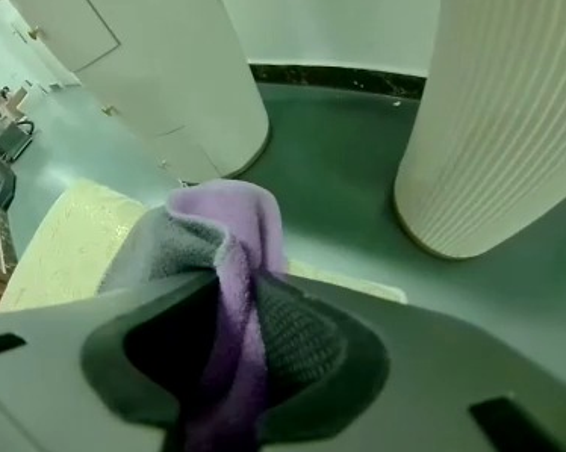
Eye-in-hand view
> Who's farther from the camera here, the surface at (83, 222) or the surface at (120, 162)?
surface at (120, 162)
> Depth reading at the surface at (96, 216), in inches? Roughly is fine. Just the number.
6
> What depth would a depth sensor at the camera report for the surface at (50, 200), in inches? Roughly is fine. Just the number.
36
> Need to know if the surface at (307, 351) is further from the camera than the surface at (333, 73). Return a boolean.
false
